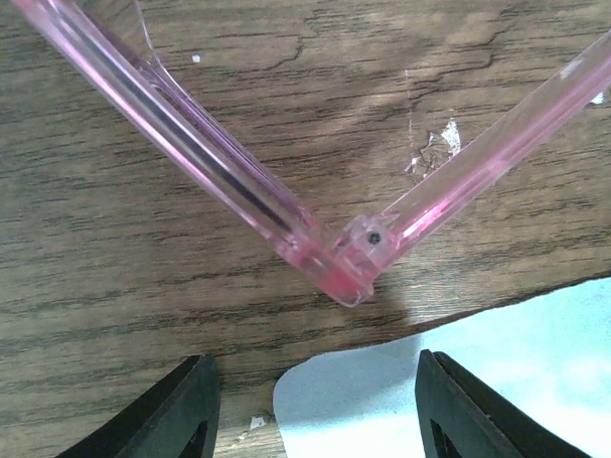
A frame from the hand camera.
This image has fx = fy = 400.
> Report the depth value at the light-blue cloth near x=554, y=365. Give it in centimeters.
approximately 10.5 centimeters
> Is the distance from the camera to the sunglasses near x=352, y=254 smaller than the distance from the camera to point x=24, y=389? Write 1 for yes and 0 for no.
1
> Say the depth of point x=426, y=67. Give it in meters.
approximately 0.090 meters
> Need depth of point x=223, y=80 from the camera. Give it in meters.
approximately 0.087 meters
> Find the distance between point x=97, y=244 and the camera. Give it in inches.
approximately 3.6 inches
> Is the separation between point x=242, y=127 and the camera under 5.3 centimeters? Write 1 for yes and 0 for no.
0
